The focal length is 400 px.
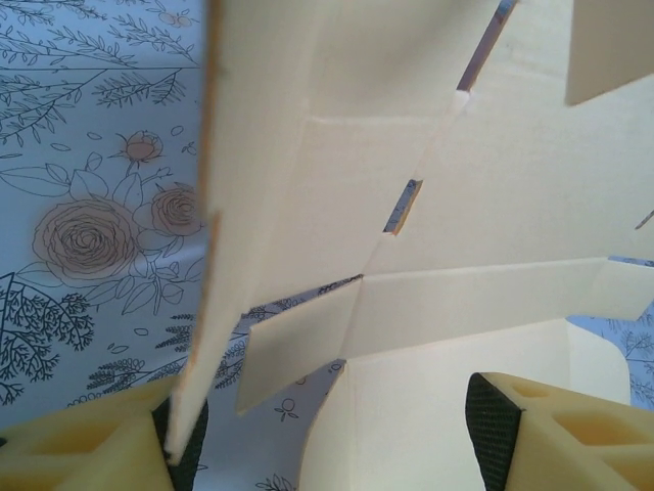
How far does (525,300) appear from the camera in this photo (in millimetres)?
186

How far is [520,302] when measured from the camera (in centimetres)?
18.5

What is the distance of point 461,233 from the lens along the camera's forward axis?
133 mm

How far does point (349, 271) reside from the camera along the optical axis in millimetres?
122

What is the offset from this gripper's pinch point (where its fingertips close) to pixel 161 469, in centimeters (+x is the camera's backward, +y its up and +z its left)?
(2.2, -0.6, 3.2)

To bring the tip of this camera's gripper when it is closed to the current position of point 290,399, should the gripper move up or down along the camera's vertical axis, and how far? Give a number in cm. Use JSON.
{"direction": "down", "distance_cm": 3.6}

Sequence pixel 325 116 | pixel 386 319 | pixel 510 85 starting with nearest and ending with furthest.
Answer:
pixel 325 116
pixel 510 85
pixel 386 319

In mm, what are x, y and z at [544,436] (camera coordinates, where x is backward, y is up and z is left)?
(-62, -30, -34)

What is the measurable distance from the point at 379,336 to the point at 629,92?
0.115 metres

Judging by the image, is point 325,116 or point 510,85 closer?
point 325,116

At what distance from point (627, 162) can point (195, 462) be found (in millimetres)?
171

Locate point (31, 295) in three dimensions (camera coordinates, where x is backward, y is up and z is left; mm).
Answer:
(-153, -19, 116)

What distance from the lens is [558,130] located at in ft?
0.388

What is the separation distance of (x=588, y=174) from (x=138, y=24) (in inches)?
9.73

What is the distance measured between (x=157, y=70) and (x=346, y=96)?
191 mm

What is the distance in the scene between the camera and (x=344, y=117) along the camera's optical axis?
80 millimetres

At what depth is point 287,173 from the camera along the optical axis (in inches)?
3.18

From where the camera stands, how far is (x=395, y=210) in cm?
11.2

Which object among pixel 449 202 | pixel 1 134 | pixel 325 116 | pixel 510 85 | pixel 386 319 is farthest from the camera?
pixel 1 134

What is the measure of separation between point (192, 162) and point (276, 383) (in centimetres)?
13.0

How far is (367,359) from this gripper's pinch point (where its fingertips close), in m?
0.068

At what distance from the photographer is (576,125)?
120mm

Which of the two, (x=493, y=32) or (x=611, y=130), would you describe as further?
(x=611, y=130)

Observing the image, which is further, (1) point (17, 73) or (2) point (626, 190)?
(1) point (17, 73)

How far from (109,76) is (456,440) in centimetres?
24.8

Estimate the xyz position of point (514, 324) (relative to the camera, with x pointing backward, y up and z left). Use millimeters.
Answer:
(-198, -39, -92)

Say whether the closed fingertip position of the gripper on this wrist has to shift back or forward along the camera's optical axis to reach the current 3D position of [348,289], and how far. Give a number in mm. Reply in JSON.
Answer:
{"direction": "forward", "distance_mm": 35}
